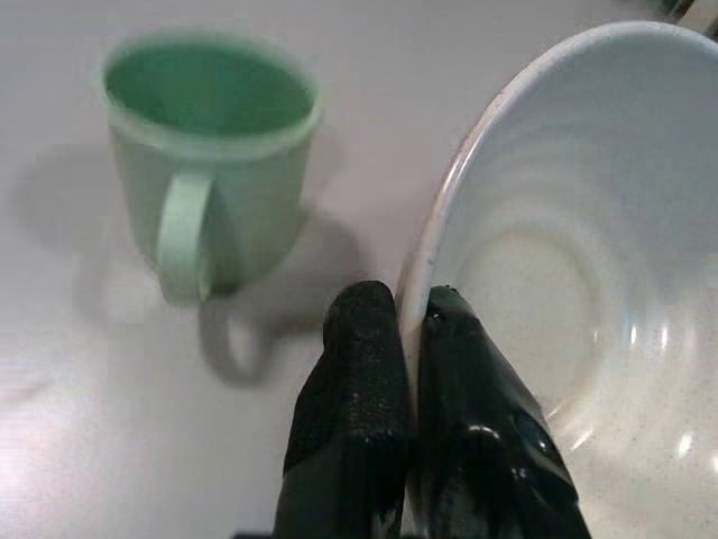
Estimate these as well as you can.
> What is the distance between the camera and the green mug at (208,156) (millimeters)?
Roughly 169 mm from the viewpoint.
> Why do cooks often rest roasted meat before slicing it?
So it keeps more of its juices.
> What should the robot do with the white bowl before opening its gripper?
Rest it steadily on the surface.
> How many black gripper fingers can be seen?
Two.
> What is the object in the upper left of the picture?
It is a light green mug with a handle.
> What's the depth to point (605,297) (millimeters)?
About 159 mm from the camera.
